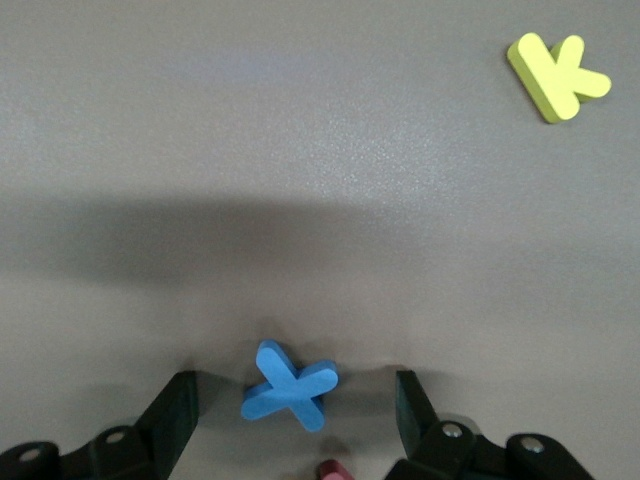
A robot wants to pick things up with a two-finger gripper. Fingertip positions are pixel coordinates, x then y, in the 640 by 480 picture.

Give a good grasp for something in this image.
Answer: [[503, 107], [603, 34]]

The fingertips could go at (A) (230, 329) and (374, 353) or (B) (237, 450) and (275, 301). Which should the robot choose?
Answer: B

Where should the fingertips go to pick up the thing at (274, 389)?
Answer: [[219, 368], [358, 402]]

